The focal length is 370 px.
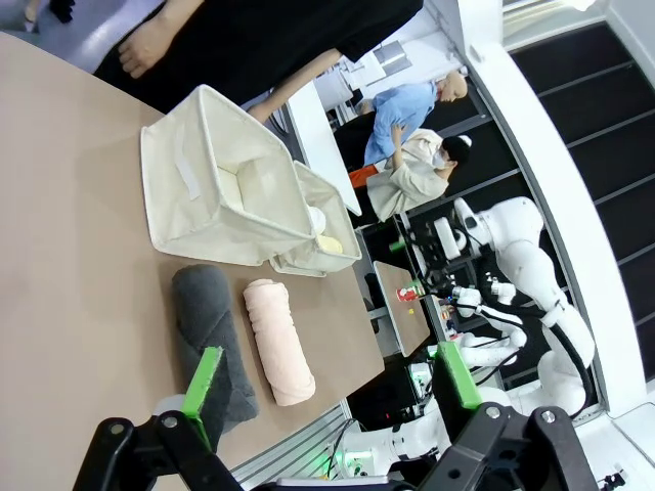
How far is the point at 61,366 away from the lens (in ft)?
0.948

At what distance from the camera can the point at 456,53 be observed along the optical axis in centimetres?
354.7

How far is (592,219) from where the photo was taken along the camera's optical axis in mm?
3232

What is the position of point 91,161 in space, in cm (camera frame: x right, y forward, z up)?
(-31.0, 41.3, 11.9)

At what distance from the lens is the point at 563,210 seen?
132.07 inches

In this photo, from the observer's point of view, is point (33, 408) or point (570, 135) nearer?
point (33, 408)

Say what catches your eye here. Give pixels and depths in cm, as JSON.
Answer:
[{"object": "dark grey towel", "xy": [209, 318], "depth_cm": 43.6}, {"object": "cream-peach towel", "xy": [279, 338], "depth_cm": 58.7}]

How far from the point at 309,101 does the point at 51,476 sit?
1786mm

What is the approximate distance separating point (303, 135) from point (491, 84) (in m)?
3.319

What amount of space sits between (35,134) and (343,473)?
106.0cm

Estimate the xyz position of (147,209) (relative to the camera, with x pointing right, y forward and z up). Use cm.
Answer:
(-25.4, 48.6, 6.0)

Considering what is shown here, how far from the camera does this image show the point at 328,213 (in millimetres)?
1021

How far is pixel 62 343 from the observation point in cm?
30.1

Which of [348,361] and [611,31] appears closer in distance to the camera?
[348,361]

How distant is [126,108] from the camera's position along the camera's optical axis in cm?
50.7

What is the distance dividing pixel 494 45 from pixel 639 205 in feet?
8.151

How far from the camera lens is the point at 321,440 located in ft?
3.091
